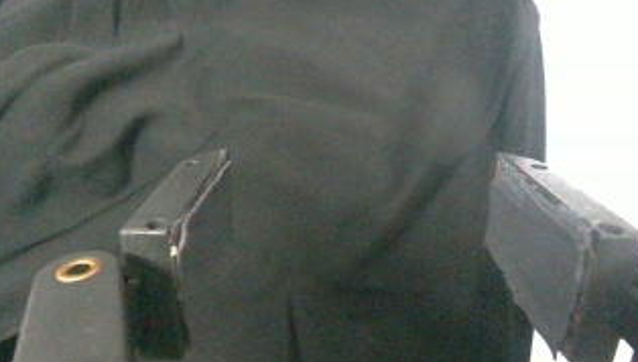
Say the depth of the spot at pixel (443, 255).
5.8 inches.
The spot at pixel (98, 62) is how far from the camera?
7.7 inches.
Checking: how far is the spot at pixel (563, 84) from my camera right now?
6.8 inches.
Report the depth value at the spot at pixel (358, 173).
6.5 inches.
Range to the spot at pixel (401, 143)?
6.5 inches.
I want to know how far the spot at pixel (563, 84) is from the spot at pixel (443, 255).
3.4 inches.
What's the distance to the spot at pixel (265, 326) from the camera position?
5.9 inches.
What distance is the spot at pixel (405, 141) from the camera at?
6.6 inches.
